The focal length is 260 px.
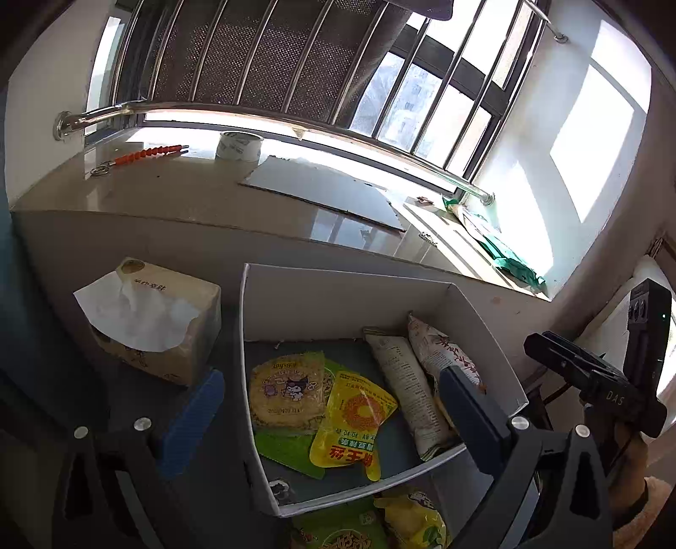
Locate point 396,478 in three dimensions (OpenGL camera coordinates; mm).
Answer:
(41, -120, -133)

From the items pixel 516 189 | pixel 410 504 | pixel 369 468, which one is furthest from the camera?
pixel 516 189

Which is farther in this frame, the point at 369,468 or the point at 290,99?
the point at 290,99

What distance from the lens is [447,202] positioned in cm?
69.5

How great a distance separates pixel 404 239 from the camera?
0.407m

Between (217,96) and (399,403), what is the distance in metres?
0.757

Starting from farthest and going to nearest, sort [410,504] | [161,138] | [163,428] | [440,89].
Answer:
1. [440,89]
2. [161,138]
3. [410,504]
4. [163,428]

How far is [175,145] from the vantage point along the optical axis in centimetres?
43.2

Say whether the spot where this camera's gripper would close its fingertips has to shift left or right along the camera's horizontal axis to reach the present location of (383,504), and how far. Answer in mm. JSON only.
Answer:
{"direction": "right", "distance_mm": 40}

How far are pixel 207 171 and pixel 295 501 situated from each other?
18.63 inches

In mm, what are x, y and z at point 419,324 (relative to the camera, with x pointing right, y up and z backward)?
(120, -44, -349)

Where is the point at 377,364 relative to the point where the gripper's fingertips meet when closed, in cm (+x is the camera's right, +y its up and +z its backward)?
(6.1, -6.4, -21.5)

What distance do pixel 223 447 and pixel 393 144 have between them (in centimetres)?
77.3

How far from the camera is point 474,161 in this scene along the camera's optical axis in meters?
0.766

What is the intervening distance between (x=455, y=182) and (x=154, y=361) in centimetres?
89.2

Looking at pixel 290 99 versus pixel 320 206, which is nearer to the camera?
pixel 320 206

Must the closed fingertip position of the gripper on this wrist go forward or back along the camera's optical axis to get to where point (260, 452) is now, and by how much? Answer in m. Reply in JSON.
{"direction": "forward", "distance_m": 0.076}

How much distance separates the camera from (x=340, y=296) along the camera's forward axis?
0.294 m

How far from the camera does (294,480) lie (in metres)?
0.199

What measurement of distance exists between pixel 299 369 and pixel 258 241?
150mm

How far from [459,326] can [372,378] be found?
142 mm

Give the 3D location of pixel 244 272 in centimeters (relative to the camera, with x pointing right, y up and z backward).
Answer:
(-7.7, 1.8, -21.7)

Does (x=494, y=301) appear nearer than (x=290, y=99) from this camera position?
Yes

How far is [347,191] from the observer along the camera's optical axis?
471 mm

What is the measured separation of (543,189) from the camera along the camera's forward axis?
555mm

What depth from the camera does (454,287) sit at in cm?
34.6

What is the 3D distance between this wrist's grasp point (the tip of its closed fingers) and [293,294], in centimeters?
15.0
